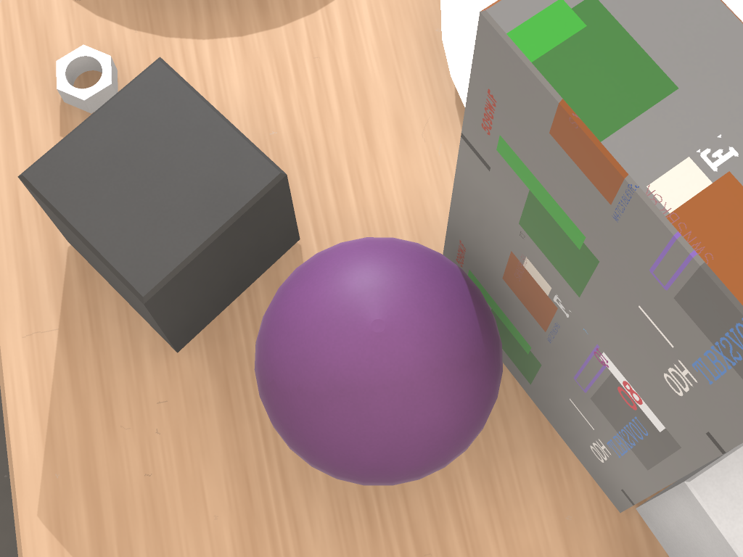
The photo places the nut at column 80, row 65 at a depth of 15.4 in.
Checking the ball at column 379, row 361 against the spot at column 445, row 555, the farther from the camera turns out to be the spot at column 445, row 555.
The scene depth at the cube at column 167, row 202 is 12.5 in.
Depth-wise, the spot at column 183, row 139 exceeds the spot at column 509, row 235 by 1.9 in.
